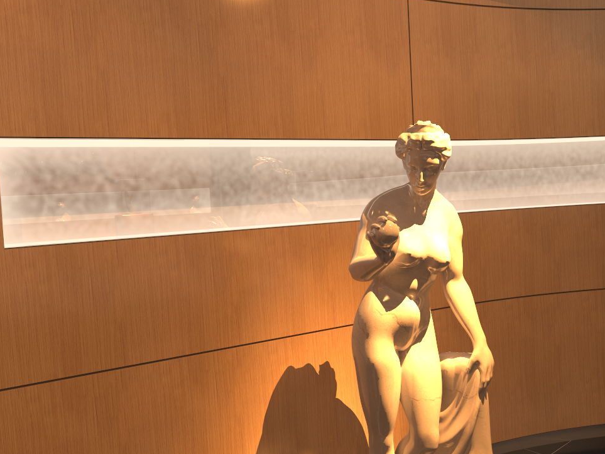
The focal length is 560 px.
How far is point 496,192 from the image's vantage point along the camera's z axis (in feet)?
10.5

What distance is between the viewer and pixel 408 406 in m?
2.21

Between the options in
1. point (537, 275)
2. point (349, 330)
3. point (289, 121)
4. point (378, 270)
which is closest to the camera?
point (378, 270)

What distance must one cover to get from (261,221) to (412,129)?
827 millimetres

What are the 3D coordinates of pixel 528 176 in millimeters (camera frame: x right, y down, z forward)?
(1320, -295, 3259)

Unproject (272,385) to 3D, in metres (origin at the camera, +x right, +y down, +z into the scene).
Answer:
(-0.14, 0.73, 2.57)

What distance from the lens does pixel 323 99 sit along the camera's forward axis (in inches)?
105

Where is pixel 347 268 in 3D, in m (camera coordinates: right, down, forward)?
(0.22, 0.20, 2.76)

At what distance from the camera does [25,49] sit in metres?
2.05

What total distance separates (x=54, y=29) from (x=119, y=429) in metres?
1.57

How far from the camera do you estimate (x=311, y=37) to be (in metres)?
2.64

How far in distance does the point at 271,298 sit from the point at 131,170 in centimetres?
84

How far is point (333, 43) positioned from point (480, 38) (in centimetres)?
97

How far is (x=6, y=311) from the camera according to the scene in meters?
2.03

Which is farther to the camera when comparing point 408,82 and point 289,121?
point 408,82

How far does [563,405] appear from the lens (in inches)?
132

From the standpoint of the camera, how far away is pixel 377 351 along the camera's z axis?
6.98ft

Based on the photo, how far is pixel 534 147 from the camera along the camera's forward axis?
327 centimetres

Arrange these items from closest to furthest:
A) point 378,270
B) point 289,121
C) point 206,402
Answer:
point 378,270 < point 206,402 < point 289,121

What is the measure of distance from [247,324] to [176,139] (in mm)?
869

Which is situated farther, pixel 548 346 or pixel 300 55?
pixel 548 346

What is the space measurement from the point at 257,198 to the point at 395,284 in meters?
0.76

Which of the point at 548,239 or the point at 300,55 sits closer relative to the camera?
the point at 300,55
